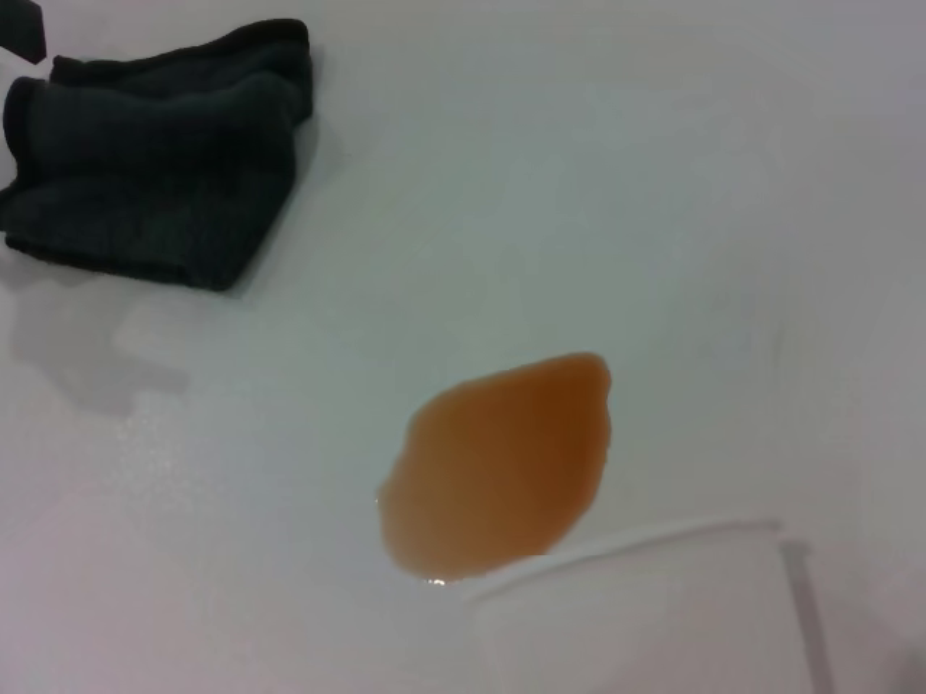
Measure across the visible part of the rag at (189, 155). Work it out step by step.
Physical size: about 9.8 cm
Edge pixels: (12, 155), (295, 155)
Size in pixels = 295 - 12 = 283 px
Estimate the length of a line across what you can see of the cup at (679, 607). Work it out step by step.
Physical size: about 8.1 cm
Edge pixels: (472, 607), (793, 607)
Size in pixels = 793 - 472 = 321 px
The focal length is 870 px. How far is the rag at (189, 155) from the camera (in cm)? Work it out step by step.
Depth = focal length * physical size / size in pixels = 870 * 9.8 / 283 = 30.1 cm
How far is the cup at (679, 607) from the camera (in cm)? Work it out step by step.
Depth = focal length * physical size / size in pixels = 870 * 8.1 / 321 = 22.0 cm
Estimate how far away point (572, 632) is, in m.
0.227
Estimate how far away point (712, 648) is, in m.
0.219
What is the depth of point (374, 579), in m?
0.243
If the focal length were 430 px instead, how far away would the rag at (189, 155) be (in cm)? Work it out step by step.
Depth = focal length * physical size / size in pixels = 430 * 9.8 / 283 = 14.9 cm
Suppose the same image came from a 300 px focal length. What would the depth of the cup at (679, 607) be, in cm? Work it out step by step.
Depth = focal length * physical size / size in pixels = 300 * 8.1 / 321 = 7.6 cm
